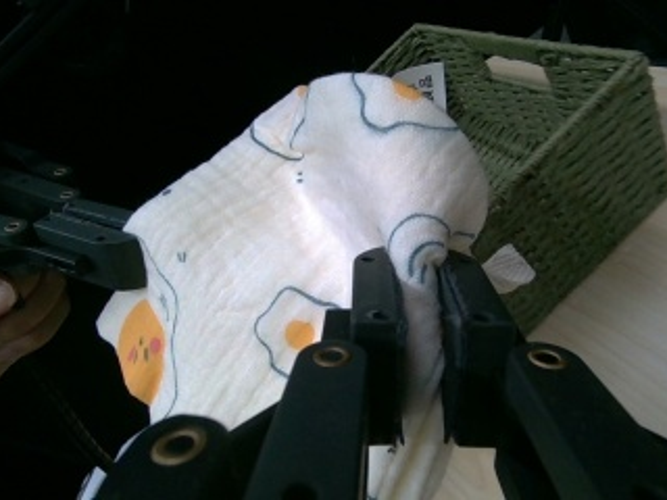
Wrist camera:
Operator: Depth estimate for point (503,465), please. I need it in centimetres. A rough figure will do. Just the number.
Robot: 7
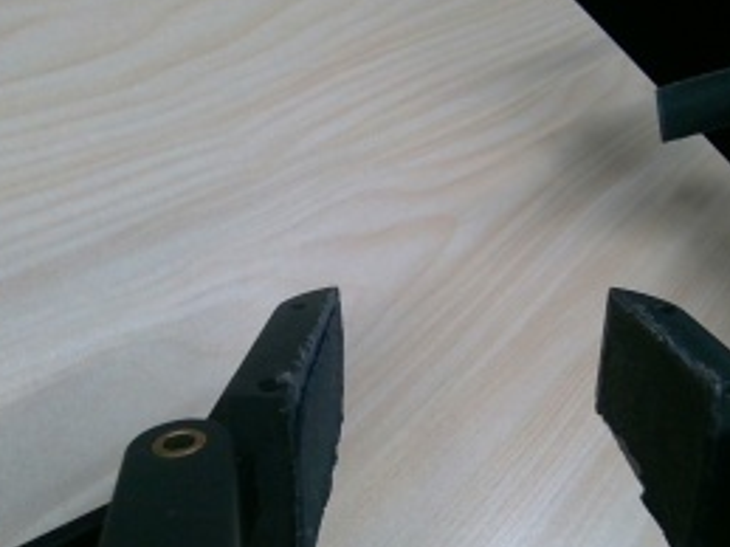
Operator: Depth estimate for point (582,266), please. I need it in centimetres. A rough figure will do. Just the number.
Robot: 26
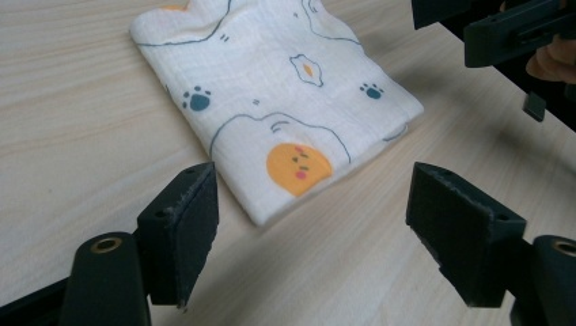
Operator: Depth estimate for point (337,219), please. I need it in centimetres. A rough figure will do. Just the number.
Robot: 16
